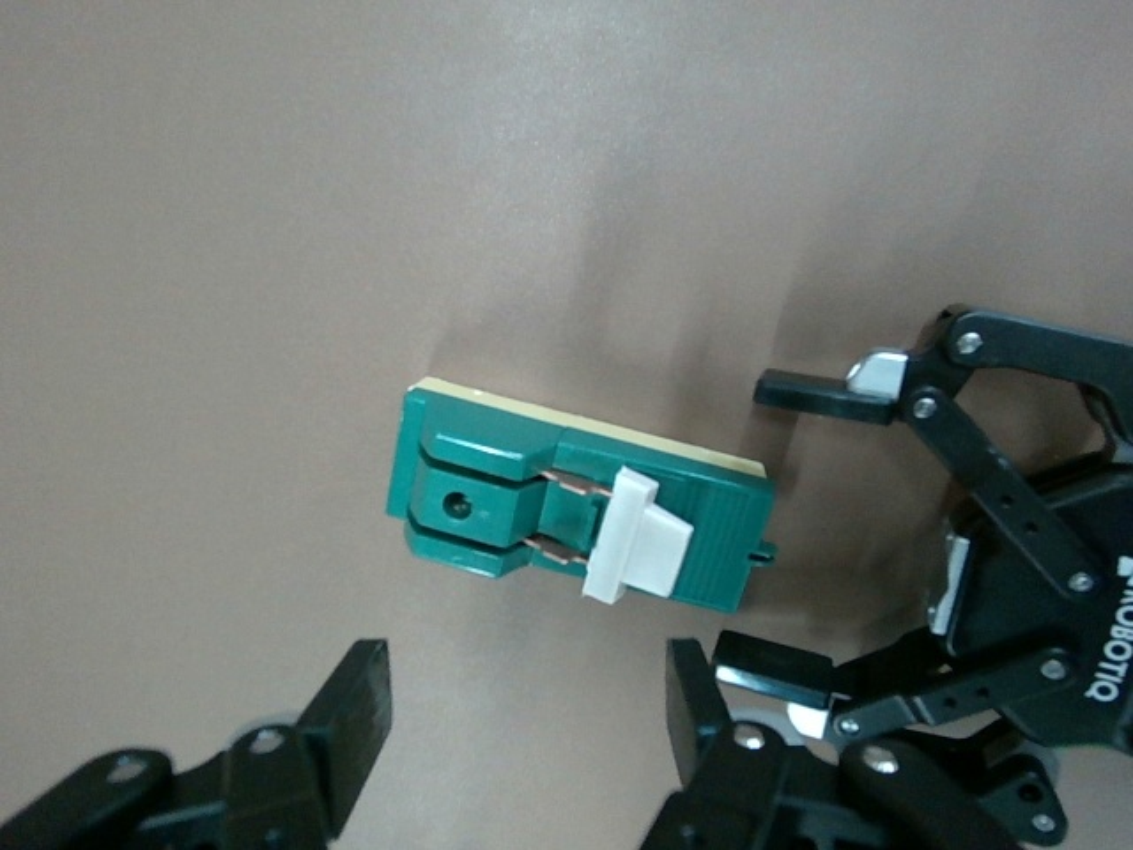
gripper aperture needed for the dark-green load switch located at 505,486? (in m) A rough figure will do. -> about 0.05 m
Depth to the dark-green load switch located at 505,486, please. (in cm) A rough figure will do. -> about 19 cm
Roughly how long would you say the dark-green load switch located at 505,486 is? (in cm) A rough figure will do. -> about 12 cm
